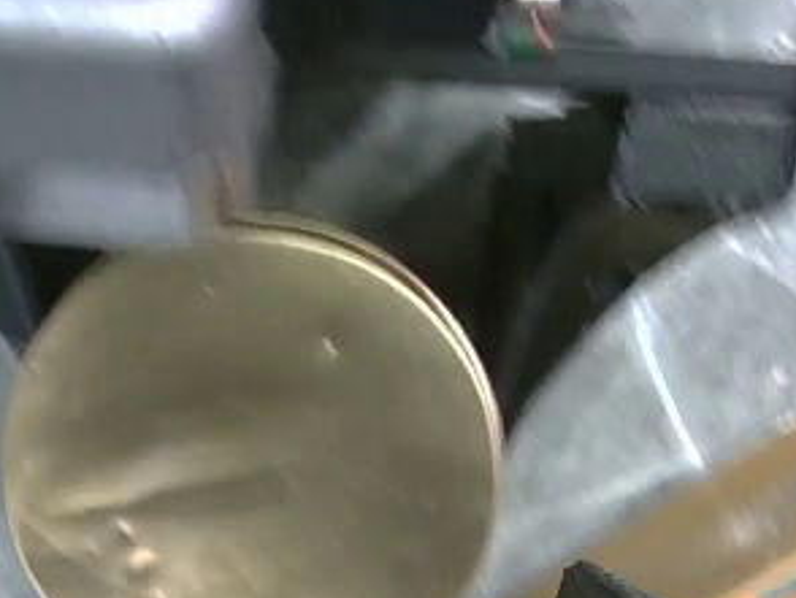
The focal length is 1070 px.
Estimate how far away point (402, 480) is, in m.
0.172
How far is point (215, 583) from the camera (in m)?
0.178
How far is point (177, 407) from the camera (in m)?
0.173
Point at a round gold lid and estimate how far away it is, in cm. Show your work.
Location: (253, 434)
Endpoints: (18, 538), (496, 408)
Size in pixels = √((496 − 18)² + (538 − 408)²) = 495 px
Real size ≈ 8.1 cm
Distance from the camera = focal length × real size ÷ size in pixels = 1070 × 8.1 ÷ 495 = 17.5 cm
